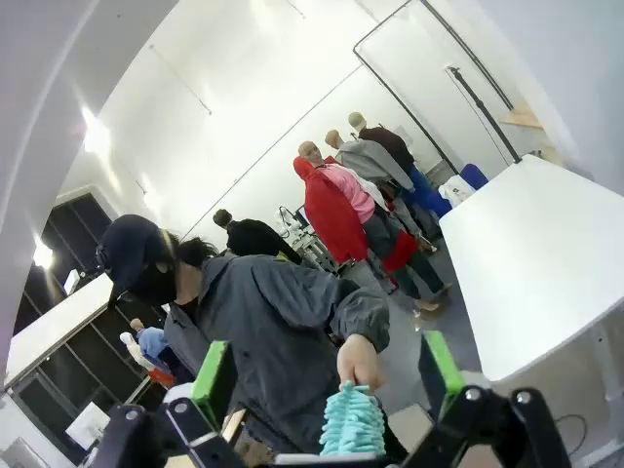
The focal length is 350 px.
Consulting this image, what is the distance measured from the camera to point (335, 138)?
3.16m

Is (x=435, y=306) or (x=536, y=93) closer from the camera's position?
(x=536, y=93)

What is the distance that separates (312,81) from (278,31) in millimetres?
708

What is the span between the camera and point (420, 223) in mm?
3344

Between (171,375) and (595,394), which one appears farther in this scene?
(171,375)

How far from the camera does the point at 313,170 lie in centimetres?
248.6

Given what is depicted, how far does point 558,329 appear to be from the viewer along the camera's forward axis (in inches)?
24.19

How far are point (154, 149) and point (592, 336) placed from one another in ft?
16.80

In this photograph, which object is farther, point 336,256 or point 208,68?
point 208,68

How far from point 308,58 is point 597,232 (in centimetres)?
357.6

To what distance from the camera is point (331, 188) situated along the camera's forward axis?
2.38 metres

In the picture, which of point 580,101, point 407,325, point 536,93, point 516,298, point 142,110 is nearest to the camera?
point 516,298

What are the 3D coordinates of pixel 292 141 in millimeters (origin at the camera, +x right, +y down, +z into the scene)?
(-248, -1238, 4226)

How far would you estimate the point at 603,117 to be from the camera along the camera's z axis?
0.93m

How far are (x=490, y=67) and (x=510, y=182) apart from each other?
2.20 meters

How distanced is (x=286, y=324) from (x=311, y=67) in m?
3.52

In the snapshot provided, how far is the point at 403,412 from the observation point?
2.00 meters

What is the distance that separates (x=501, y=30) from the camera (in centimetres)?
96.6

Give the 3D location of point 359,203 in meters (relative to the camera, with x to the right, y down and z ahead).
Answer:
(0.325, -0.267, 2.397)

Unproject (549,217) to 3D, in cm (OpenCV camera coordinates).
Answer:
(75.3, -7.7, 93.8)

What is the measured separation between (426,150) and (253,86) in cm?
217.4

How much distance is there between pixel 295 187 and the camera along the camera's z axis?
177.84 inches

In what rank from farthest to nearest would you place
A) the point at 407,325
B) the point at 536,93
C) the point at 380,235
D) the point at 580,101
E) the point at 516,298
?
1. the point at 407,325
2. the point at 380,235
3. the point at 536,93
4. the point at 580,101
5. the point at 516,298
